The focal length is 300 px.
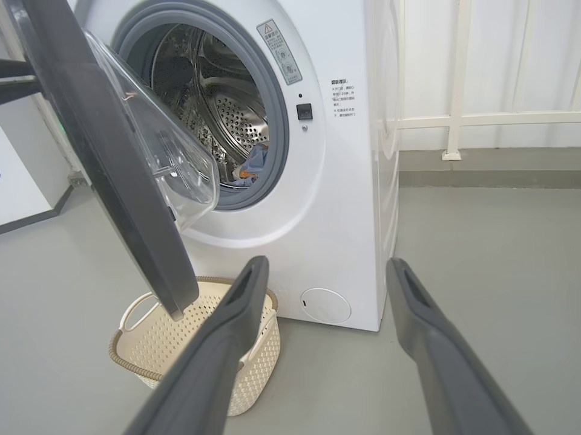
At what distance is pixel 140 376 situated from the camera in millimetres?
482

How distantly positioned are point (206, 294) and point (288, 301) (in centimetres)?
17.8

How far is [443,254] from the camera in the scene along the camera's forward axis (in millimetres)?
748

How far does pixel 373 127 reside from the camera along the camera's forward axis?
38.7 cm

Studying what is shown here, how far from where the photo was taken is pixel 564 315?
51.9 centimetres

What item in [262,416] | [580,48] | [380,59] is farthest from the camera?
[580,48]

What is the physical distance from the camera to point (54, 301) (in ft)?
3.007

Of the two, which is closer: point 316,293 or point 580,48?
point 316,293

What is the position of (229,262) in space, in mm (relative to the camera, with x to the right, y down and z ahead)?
(-124, 92, 617)

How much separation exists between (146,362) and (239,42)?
23.20 inches

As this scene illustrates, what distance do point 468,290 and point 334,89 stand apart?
1.777 feet

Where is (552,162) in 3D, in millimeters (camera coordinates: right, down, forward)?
(905, -192, 926)

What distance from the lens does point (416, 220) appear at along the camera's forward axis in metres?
0.910

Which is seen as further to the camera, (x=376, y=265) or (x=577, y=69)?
(x=577, y=69)

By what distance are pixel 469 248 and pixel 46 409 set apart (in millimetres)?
1010

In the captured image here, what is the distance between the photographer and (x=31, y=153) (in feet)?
4.737

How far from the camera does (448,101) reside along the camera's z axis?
3.271 ft

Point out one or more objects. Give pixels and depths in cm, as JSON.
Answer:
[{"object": "basket", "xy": [165, 338], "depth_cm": 63.9}, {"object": "white railing", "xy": [536, 115], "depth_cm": 90.1}]
